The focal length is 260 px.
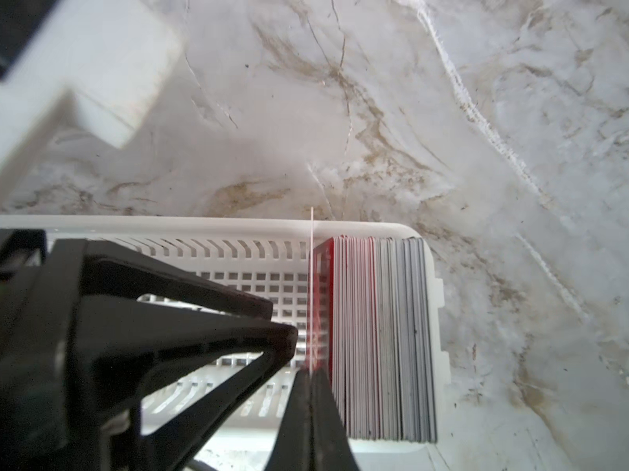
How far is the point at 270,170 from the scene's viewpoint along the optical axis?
19.9 centimetres

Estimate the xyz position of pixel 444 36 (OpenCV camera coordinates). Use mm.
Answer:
(110, -158, 224)

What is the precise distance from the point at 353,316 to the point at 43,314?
0.105 m

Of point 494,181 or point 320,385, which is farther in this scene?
point 494,181

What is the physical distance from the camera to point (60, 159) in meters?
0.200

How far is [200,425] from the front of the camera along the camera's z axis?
93mm

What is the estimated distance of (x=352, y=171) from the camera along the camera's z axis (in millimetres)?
199

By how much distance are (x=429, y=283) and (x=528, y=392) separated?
11.8 centimetres

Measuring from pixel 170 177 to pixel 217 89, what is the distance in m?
0.077

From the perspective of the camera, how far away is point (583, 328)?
0.178m

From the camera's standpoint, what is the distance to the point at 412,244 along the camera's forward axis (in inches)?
5.16

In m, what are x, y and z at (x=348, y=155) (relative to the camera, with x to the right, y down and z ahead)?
(0.026, -0.057, 0.202)

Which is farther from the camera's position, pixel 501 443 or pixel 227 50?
pixel 227 50

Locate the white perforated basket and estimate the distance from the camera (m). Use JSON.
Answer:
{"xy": [184, 226], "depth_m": 0.149}

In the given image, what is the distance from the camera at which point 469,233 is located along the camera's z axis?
7.51 inches

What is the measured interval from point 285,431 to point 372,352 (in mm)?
64

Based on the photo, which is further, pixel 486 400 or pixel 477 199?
pixel 477 199

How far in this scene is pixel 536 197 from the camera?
0.196 meters
